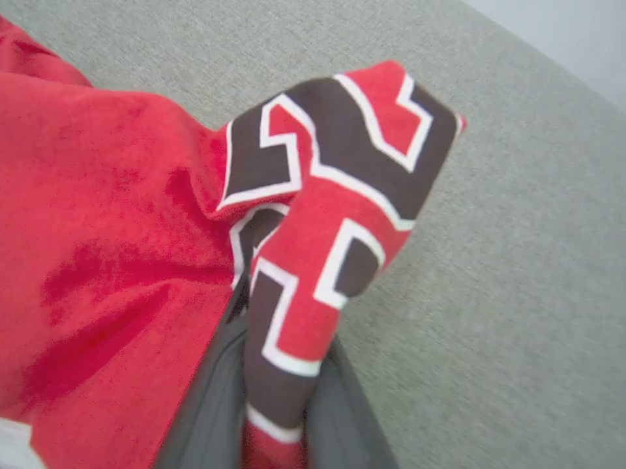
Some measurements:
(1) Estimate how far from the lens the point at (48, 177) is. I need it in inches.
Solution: Estimated at 3.6 in.
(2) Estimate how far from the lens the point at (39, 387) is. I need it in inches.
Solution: Estimated at 3.5 in.
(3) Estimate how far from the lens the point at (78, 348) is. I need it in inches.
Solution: Estimated at 3.5 in.
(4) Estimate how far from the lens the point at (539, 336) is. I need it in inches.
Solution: Estimated at 6.4 in.
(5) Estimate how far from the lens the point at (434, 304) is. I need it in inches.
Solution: Estimated at 6.1 in.
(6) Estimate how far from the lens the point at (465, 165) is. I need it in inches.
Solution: Estimated at 7.5 in.
